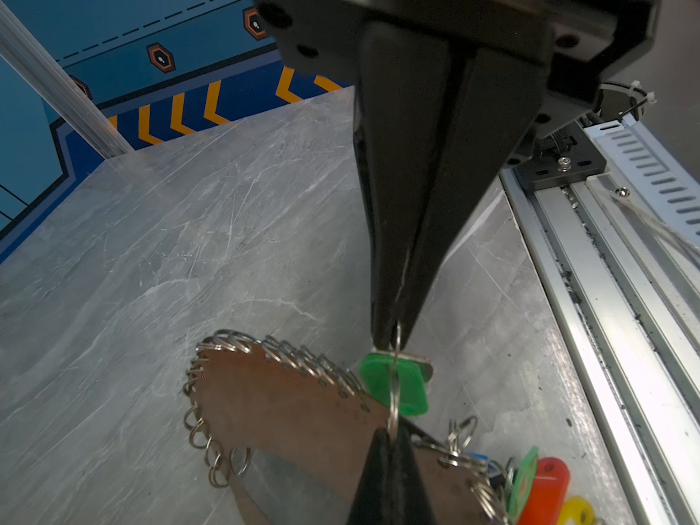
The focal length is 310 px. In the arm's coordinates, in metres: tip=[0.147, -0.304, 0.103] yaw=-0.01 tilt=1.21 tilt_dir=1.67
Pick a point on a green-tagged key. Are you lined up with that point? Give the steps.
Green-tagged key: pixel (416, 372)
Going straight down, the gripper lands at: (433, 494)
Gap right in the picture ≈ 0.011 m (as if seen from straight overhead; perspective puts the point's pixel left of the landing spot)
Gap up in the picture ≈ 0.017 m
Picture right, in the arm's axes = (cos(yaw), sin(yaw)) = (cos(-0.01), sin(-0.01)) = (1.000, -0.010)
Picture up, in the arm's axes = (-sin(yaw), cos(yaw)) = (0.010, 1.000)
Move = gap right × picture right + gap up × picture up = 0.011 × (1.000, -0.010) + 0.017 × (0.010, 1.000) = (0.011, 0.017) m
Target = tip + move = (0.147, -0.304) + (0.011, 0.017) = (0.158, -0.287) m
Distance to move = √(0.011² + 0.017²) = 0.02025 m
Lined up (within 0.02 m)? 0.02025 ≥ 0.02, so no
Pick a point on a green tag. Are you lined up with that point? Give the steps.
Green tag: pixel (522, 483)
Going straight down, the gripper lands at: (433, 494)
Gap right in the picture ≈ 0.044 m
Gap up in the picture ≈ 0.000 m
Picture right, in the arm's axes = (cos(yaw), sin(yaw)) = (cos(-0.01), sin(-0.01)) = (1.000, -0.010)
Picture up, in the arm's axes = (-sin(yaw), cos(yaw)) = (0.010, 1.000)
Move = gap right × picture right + gap up × picture up = 0.044 × (1.000, -0.010) + 0.000 × (0.010, 1.000) = (0.044, 0.000) m
Target = tip + move = (0.147, -0.304) + (0.044, 0.000) = (0.191, -0.304) m
Distance to move = √(0.044² + 0.000²) = 0.044 m
Lined up (within 0.02 m)? 0.044 ≥ 0.02, so no
